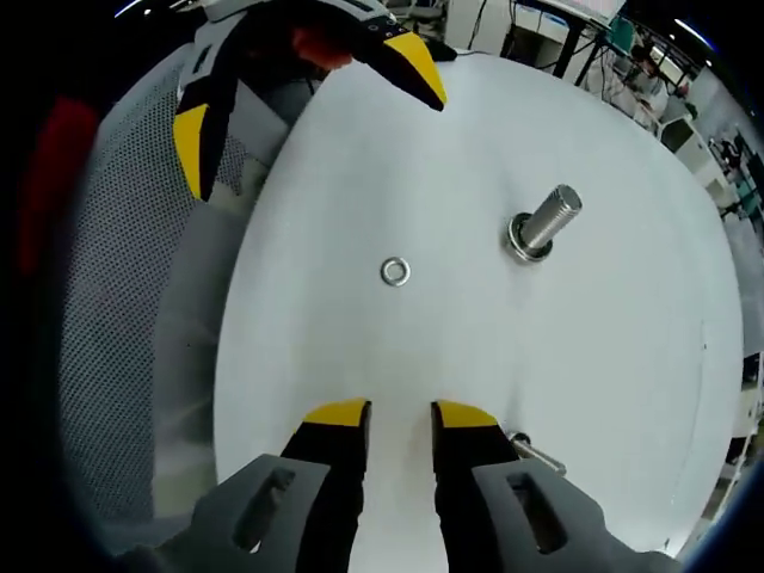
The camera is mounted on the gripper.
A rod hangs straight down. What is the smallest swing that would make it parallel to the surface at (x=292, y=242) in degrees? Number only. 90
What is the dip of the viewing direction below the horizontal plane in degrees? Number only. 73
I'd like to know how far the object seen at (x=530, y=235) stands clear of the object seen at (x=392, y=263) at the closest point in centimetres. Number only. 7
